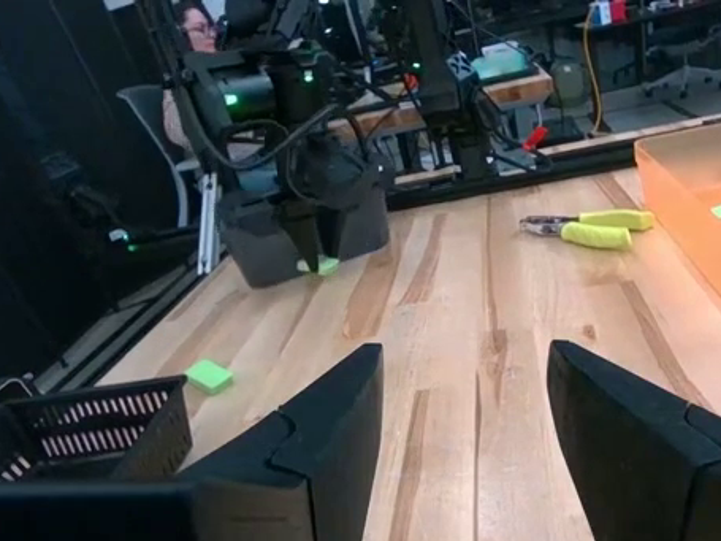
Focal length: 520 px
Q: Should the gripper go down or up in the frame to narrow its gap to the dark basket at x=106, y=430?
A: down
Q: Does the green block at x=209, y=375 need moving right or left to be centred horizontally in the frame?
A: right
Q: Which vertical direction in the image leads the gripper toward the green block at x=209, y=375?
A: down
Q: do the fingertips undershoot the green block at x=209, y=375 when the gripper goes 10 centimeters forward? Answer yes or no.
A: yes
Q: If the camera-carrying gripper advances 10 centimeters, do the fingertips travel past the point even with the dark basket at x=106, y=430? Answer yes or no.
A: no
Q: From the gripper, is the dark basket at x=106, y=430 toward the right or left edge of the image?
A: left
